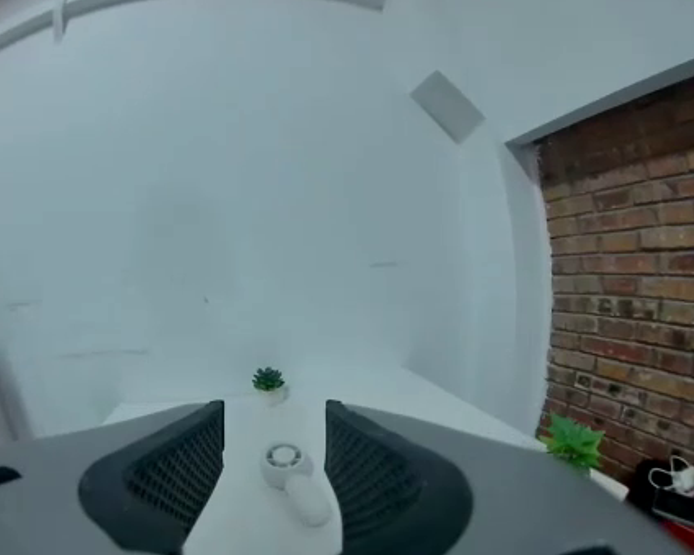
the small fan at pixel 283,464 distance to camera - 29 centimetres
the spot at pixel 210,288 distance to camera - 50 centimetres
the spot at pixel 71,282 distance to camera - 35 centimetres
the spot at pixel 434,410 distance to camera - 49 centimetres
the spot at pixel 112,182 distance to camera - 40 centimetres
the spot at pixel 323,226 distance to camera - 61 centimetres
